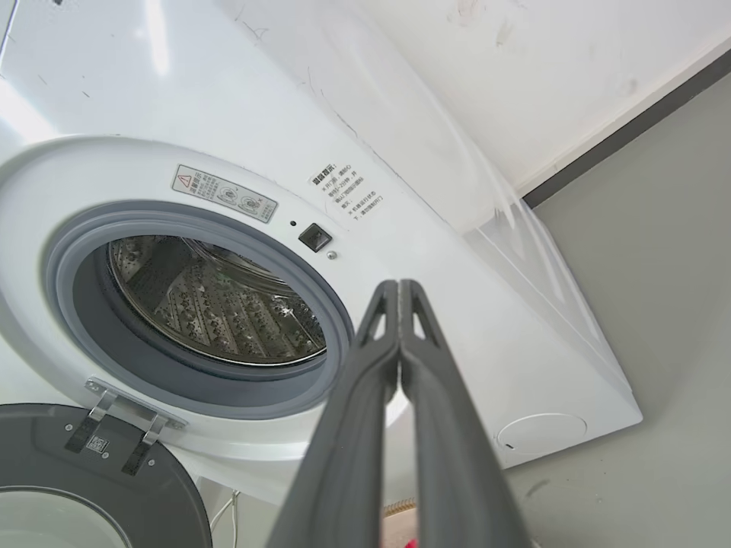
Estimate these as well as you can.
please estimate depth for pixel x=470, y=270
About 12.5 inches.
Tell me if pixel x=557, y=482 is nearer to the camera than 16 inches.
No.
How far back from the lens is pixel x=18, y=496?
About 17.4 inches.
Pixel x=296, y=20: more than 17 inches from the lens or not?
No.
Pixel x=666, y=126 nearer to the lens than the machine seen at x=441, y=251?
No.
Less than 6 inches between the lens and pixel x=395, y=153?
No.
